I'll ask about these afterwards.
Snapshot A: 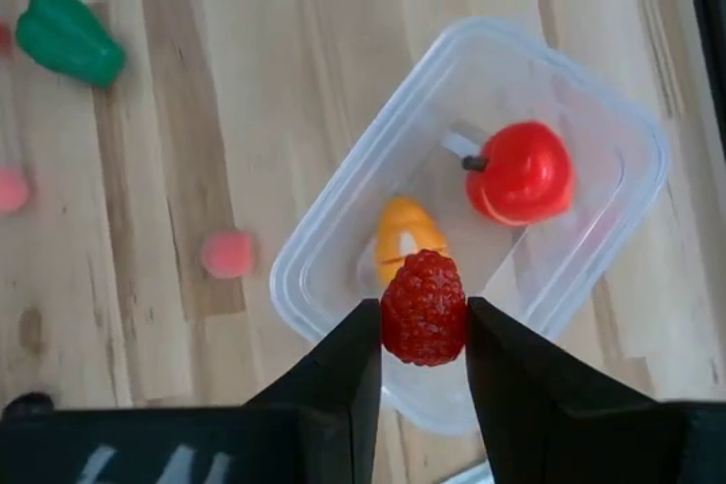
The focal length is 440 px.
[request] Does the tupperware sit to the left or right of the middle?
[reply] Right
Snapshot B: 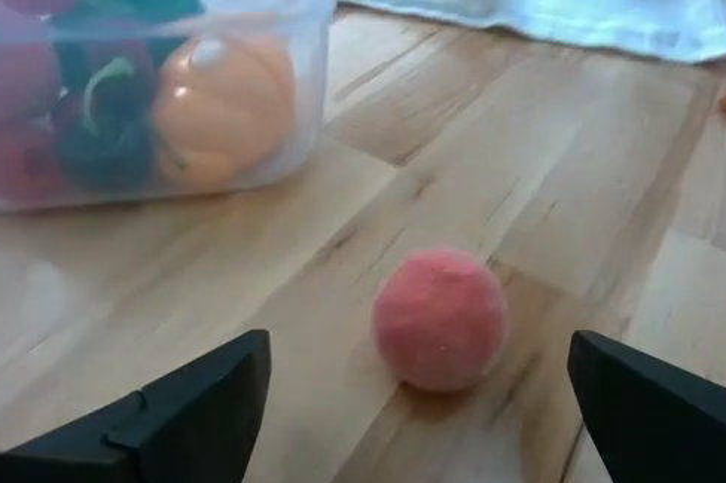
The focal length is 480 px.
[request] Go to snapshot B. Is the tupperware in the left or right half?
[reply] Left
